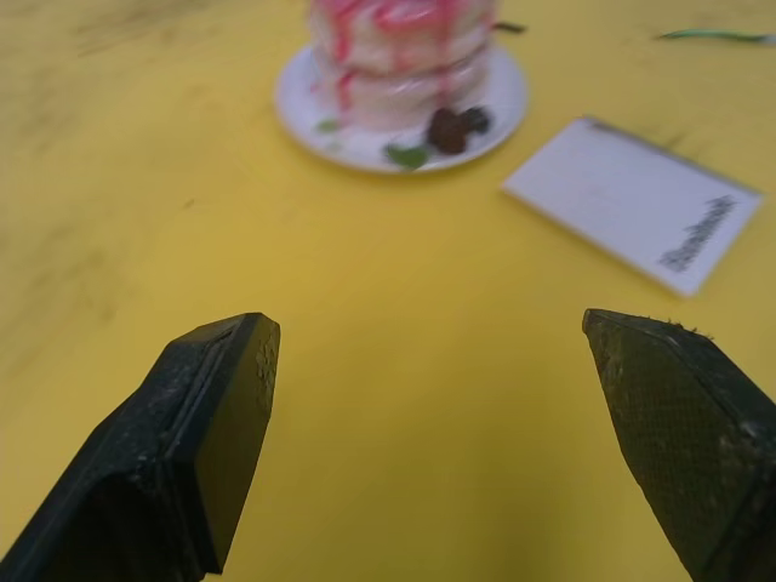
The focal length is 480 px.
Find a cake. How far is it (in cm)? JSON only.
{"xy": [400, 49], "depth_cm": 18.1}
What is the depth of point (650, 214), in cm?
19.1
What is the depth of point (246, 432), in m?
0.08
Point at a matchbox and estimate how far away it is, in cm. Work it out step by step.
Location: (631, 200)
Edge pixels: (548, 143), (728, 249)
Size in pixels = √((728 − 548)² + (249 − 143)²) = 209 px
Actual size ≈ 8.5 cm
Distance = focal length × actual size / size in pixels = 480 × 8.5 / 209 = 19.5 cm
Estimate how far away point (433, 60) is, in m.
0.19
